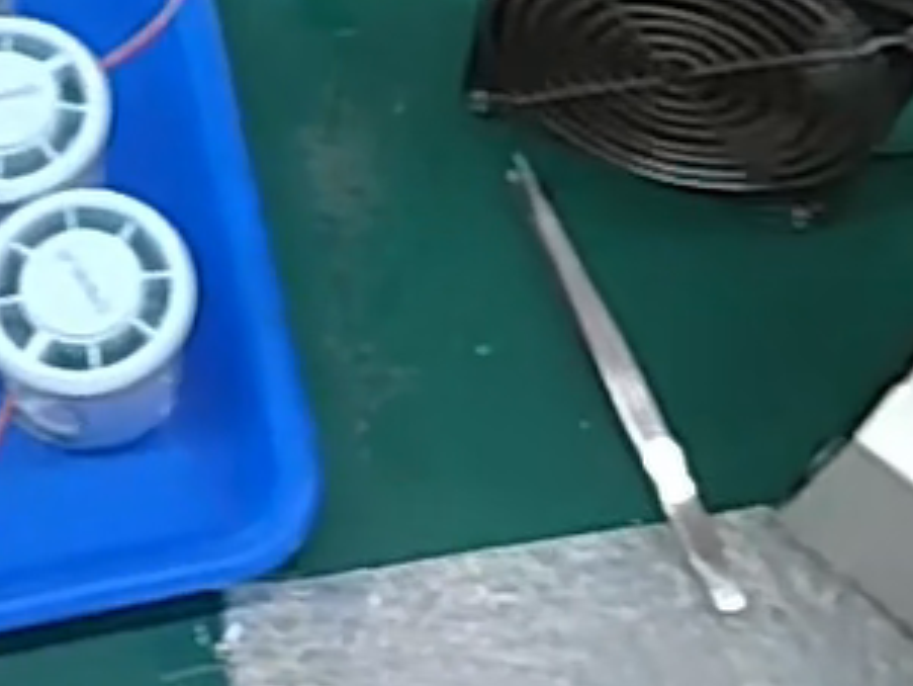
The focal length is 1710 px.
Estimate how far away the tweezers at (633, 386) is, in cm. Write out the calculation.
Opposite edges: (516, 152), (736, 617)
True size across the line of sight ≈ 15.1 cm
Apparent size = sqrt((736 - 516)^2 + (617 - 152)^2) = 514 px
Depth = focal length * true size / apparent size = 1710 * 15.1 / 514 = 50.2 cm
